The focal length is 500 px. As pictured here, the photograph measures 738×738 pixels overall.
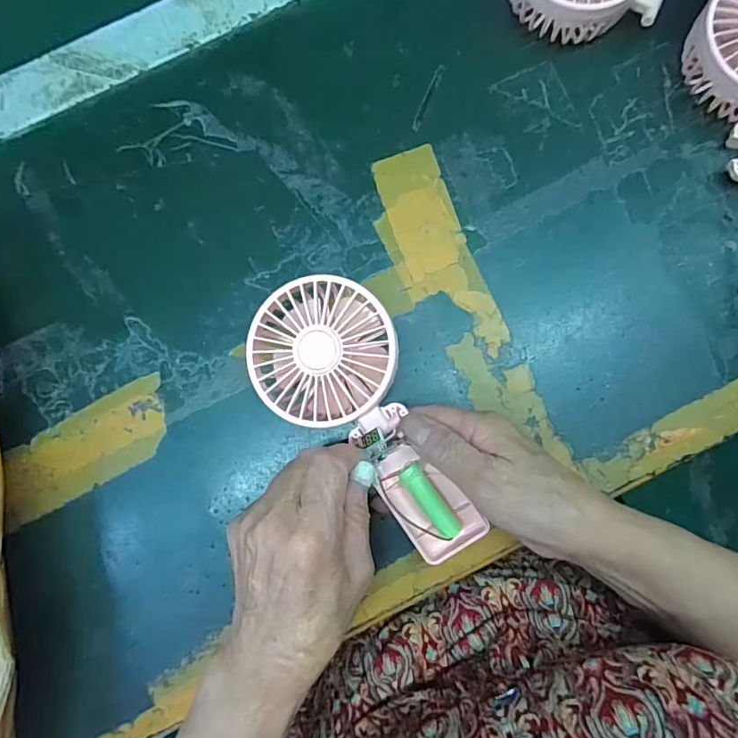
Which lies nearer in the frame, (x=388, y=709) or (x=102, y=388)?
(x=388, y=709)

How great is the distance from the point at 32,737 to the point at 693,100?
601 millimetres

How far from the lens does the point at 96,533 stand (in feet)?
1.085

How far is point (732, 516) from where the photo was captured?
0.997m

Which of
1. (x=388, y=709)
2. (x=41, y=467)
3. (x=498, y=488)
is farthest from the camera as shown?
(x=41, y=467)

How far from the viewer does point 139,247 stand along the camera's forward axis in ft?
1.128

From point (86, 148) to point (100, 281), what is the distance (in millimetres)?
93

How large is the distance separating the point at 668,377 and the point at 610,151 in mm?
160

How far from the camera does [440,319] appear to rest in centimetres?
33.1

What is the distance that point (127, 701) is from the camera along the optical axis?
323mm

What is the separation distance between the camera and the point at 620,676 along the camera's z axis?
228mm

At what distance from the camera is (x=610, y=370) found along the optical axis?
32.3 centimetres

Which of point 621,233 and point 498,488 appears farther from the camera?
point 621,233

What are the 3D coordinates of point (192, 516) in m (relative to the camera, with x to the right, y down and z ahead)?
(-0.112, 0.094, 0.328)

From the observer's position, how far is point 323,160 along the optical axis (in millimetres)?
343

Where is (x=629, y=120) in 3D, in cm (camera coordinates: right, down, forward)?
(18.2, -17.3, 33.8)

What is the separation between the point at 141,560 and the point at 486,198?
1.079 ft

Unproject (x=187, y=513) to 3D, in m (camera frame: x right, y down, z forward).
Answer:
(-0.116, 0.093, 0.328)

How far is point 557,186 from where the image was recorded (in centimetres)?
33.6

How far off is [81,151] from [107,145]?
18 mm

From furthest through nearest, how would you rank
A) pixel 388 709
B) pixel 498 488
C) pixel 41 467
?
1. pixel 41 467
2. pixel 388 709
3. pixel 498 488

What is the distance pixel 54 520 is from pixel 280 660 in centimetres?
18.9
